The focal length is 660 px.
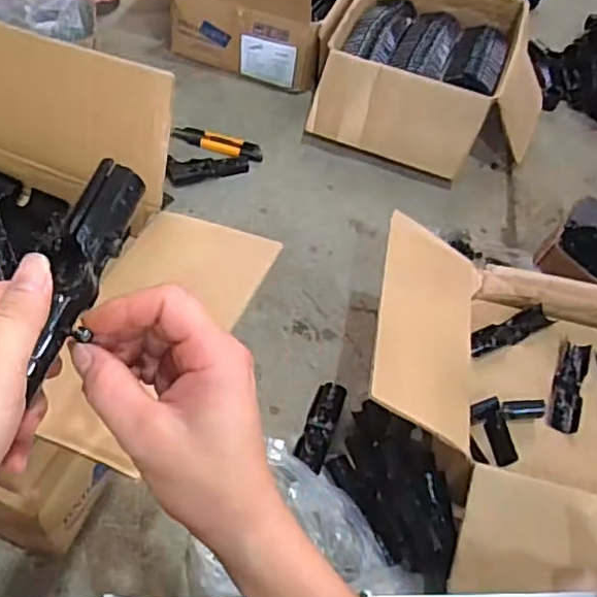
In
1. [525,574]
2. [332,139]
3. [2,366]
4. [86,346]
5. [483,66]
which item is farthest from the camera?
[483,66]

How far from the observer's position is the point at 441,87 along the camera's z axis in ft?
3.56

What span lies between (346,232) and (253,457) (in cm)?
77.2

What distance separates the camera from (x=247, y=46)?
3.872ft

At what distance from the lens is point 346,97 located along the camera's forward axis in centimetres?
111.5

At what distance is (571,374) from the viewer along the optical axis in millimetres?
851

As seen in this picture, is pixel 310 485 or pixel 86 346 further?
pixel 310 485

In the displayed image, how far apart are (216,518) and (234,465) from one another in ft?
0.08

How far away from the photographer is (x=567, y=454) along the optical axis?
798 mm

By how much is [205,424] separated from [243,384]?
0.087ft

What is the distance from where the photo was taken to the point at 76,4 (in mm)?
1137

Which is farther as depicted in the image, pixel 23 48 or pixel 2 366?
pixel 23 48

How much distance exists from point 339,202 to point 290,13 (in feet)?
1.09

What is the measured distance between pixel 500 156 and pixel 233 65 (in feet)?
1.66

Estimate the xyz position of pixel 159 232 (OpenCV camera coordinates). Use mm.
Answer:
(-137, -65, 641)

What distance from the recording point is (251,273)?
0.60 metres

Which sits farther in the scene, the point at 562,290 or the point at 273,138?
the point at 273,138

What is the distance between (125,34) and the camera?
1280mm

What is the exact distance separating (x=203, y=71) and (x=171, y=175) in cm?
28.0

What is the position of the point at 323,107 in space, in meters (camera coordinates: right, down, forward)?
(0.039, -0.321, 1.125)

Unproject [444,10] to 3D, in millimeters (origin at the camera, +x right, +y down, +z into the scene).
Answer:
(282, -563, 1334)

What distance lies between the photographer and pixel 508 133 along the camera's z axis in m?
1.13

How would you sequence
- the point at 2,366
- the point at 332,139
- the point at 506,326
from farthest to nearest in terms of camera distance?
the point at 332,139 → the point at 506,326 → the point at 2,366
